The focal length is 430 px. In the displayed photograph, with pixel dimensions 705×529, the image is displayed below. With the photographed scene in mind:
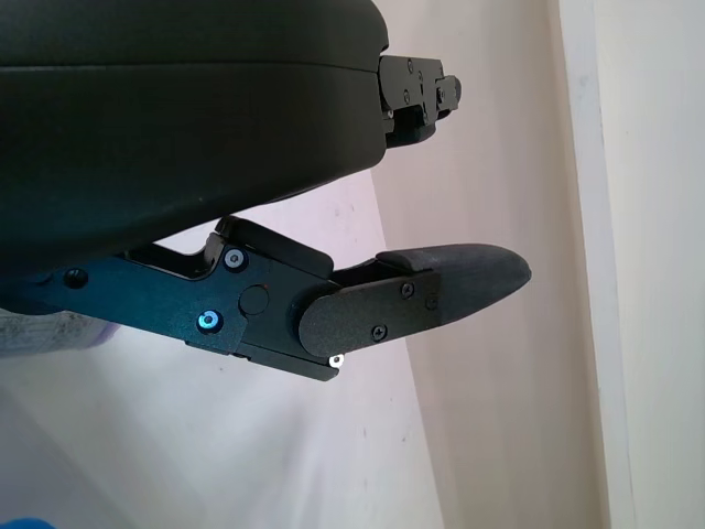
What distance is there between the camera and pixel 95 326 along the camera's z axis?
0.10 m
